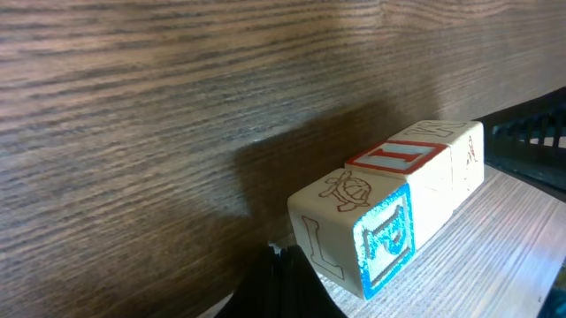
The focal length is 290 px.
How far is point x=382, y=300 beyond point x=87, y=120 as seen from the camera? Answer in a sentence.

Compared with point x=87, y=120, point x=382, y=300 is farther from the lens by 8.5 centimetres.

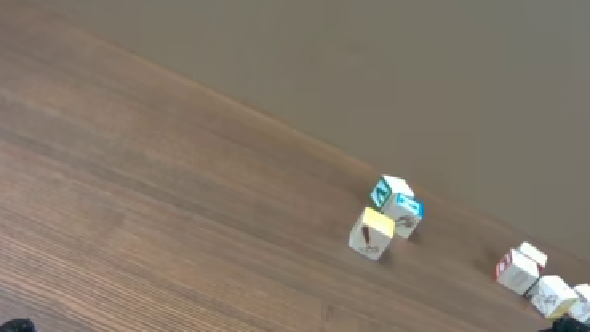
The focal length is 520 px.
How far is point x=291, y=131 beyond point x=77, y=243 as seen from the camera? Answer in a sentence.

Compared with point x=77, y=243, point x=291, y=131 is farther from the lens by 29.2 centimetres.

